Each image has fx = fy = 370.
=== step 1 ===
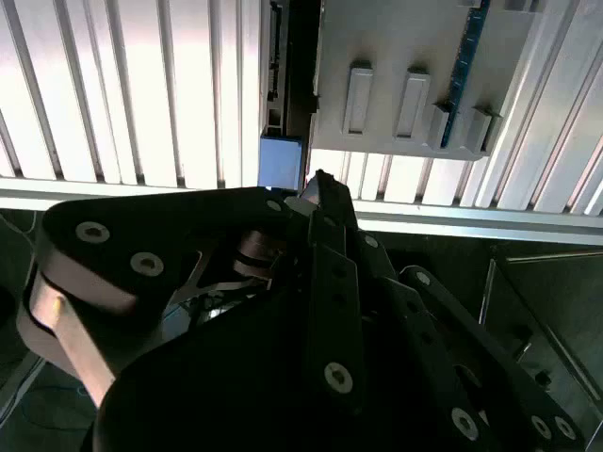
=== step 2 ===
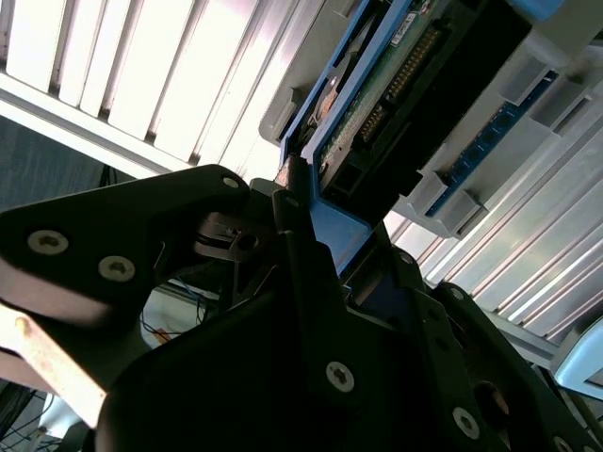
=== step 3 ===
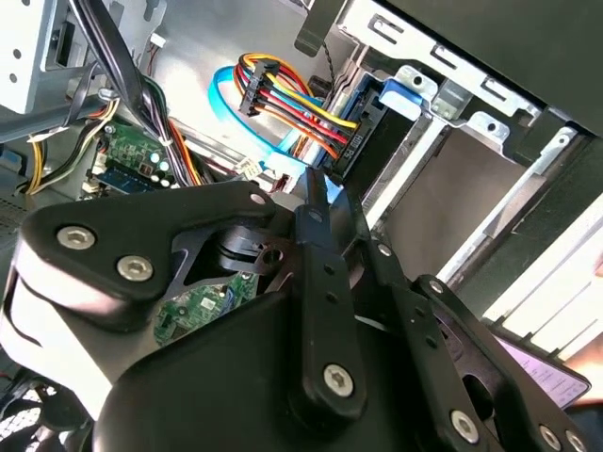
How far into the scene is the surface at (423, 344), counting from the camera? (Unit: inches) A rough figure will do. 3 inches.
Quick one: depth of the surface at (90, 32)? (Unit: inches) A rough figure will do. 7 inches.
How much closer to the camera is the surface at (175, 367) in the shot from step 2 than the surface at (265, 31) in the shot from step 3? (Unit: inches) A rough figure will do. 9 inches.
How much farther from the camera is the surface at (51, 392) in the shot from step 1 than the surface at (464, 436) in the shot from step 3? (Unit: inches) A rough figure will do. 64 inches.
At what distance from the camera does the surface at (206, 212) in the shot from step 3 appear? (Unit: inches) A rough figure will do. 4 inches.
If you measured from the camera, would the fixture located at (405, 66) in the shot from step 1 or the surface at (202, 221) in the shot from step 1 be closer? The surface at (202, 221) in the shot from step 1.
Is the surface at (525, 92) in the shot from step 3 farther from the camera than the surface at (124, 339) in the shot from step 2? Yes.
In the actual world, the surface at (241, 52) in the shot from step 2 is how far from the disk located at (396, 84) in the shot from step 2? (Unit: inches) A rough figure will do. 8 inches.
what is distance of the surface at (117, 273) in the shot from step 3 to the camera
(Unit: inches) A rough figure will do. 3 inches.
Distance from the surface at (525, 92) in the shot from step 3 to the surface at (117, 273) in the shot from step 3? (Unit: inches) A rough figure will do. 6 inches.
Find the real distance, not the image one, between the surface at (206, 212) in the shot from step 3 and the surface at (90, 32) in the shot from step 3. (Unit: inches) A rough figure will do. 6 inches.
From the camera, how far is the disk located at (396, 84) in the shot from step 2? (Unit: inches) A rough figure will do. 5 inches.
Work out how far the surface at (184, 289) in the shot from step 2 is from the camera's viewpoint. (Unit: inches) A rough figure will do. 51 inches.
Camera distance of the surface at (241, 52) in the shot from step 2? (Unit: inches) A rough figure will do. 11 inches.
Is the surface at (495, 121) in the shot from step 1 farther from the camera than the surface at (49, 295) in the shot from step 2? Yes.
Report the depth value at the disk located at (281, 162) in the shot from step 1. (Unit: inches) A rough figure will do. 7 inches.
